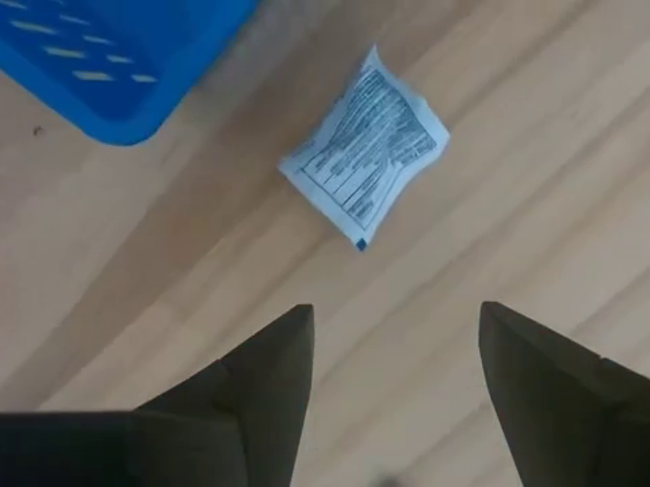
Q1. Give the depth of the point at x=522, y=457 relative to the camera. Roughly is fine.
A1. That's 8 cm.

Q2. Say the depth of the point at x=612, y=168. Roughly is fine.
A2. That's 15 cm.

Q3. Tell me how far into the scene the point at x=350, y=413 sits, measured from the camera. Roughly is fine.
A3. Depth: 17 cm.

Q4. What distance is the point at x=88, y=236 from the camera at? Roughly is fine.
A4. 15 cm.

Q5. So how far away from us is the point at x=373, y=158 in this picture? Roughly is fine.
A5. Its depth is about 14 cm.

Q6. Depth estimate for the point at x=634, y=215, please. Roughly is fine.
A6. Maybe 15 cm.

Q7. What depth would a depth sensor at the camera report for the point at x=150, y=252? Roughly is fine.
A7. Around 15 cm.

